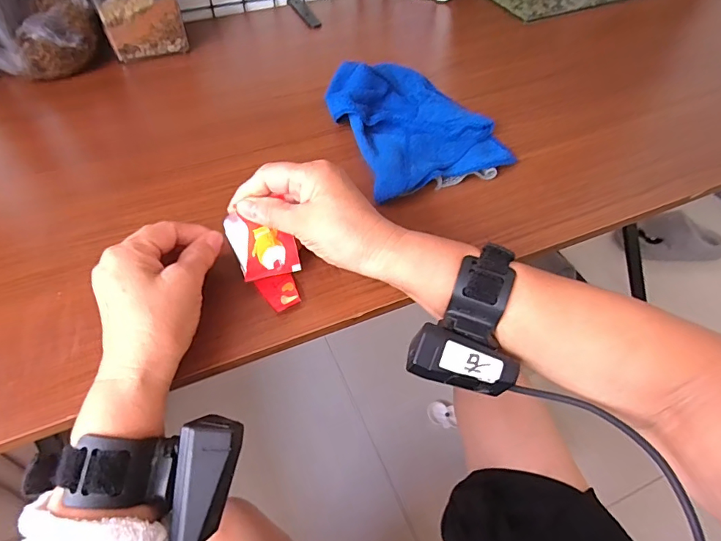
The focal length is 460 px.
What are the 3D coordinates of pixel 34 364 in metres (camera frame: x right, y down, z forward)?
(-0.234, 0.068, 0.328)

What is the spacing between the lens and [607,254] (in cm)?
122.2

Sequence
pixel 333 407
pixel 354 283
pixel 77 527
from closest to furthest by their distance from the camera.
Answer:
pixel 77 527 < pixel 354 283 < pixel 333 407

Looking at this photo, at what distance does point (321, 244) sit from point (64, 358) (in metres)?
0.20

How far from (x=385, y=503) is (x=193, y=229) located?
0.77 metres

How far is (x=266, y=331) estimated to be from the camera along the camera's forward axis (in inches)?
13.43

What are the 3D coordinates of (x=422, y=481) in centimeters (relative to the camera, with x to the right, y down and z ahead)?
(12.4, 42.3, 91.3)

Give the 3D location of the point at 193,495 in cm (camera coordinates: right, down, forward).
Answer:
(-9.5, 12.8, 26.0)

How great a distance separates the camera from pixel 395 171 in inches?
16.59

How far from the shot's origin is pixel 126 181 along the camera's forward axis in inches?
27.26

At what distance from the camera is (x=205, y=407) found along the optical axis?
958 millimetres

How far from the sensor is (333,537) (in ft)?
2.87

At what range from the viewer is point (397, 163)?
1.425ft

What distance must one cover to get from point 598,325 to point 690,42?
0.83m

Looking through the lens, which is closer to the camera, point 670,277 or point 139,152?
point 139,152

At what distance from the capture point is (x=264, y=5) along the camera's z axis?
734 millimetres

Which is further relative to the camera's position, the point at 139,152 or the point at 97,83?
the point at 139,152

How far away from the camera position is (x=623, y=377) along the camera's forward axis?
28.0cm

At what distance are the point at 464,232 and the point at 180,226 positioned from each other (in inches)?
9.26

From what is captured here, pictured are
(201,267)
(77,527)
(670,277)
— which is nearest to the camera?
(77,527)

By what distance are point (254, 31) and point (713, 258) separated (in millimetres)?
1225

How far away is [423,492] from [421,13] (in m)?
0.88

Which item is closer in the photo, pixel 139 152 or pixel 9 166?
pixel 9 166
